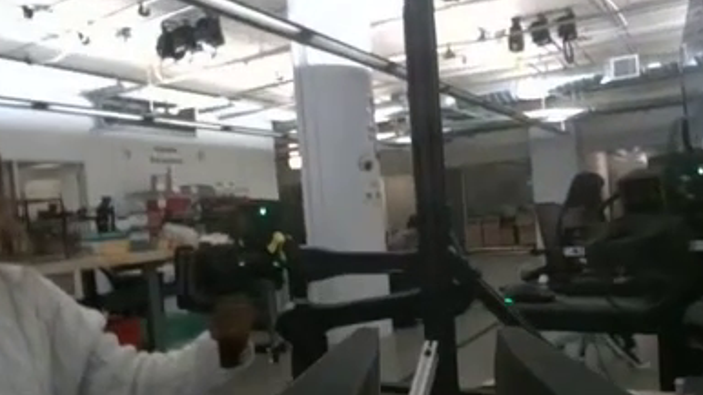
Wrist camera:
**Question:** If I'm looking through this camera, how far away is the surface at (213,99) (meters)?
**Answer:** 4.893 m

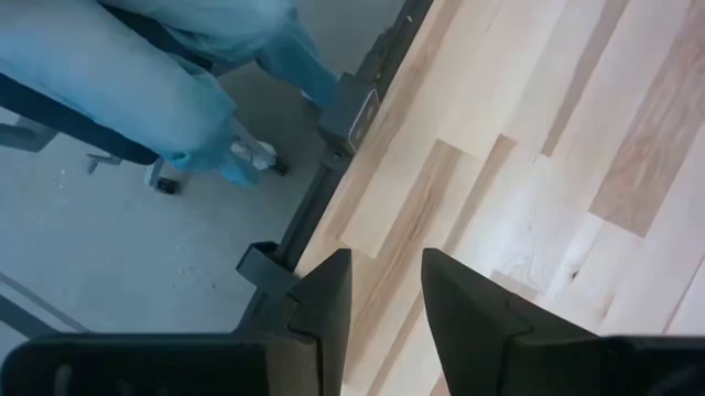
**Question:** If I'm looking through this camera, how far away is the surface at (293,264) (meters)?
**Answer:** 0.297 m

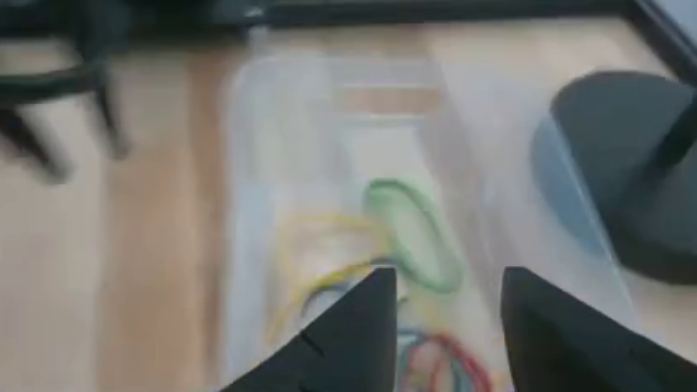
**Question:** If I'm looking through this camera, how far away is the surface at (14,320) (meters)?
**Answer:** 0.243 m

